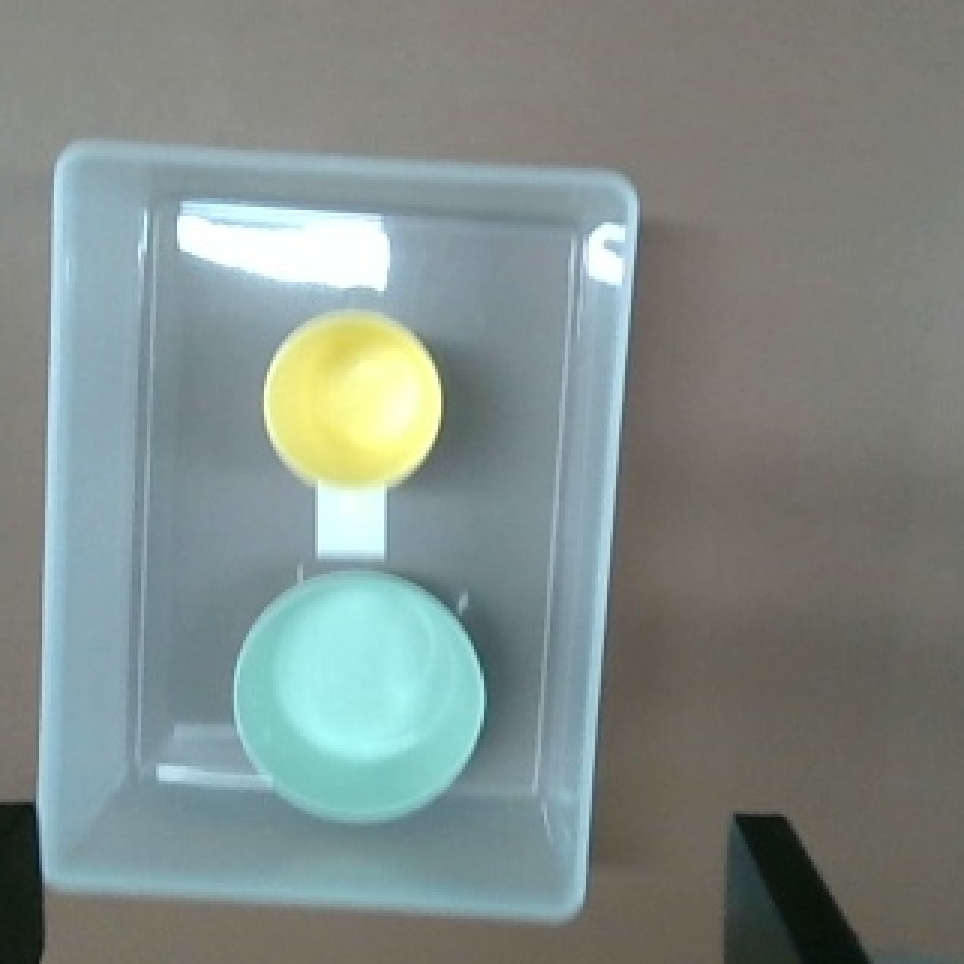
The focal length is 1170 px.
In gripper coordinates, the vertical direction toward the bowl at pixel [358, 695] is down.
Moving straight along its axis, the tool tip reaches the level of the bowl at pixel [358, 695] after 17 inches.
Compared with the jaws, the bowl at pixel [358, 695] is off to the left.
